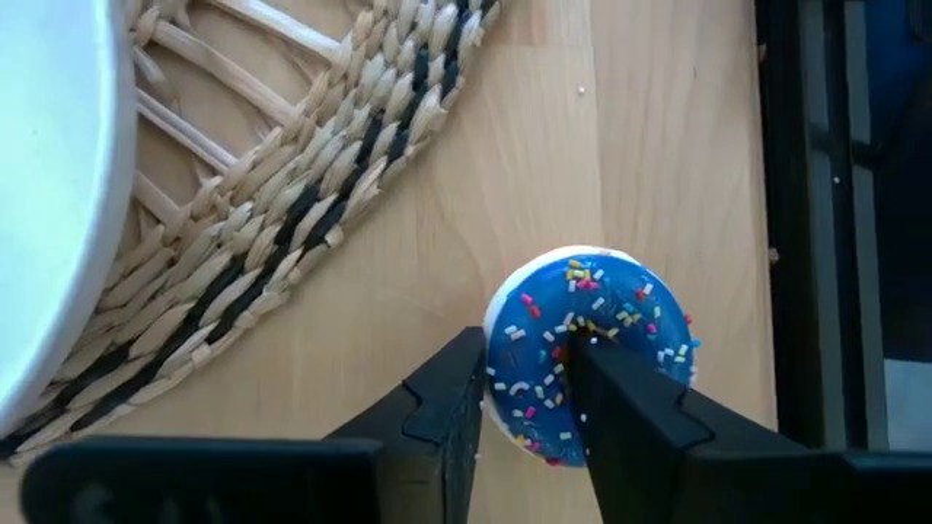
[request] In the end effector frame, what up/down move lines me up with the white plate near (66, 72)?
[reply] up by 0.060 m
[request] teleop check: sideways distance from claw to the blue-iced sprinkled donut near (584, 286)?
[reply] right by 0.013 m
[request] L/R offset to the white plate near (66, 72) from the tips?
[reply] left by 0.089 m
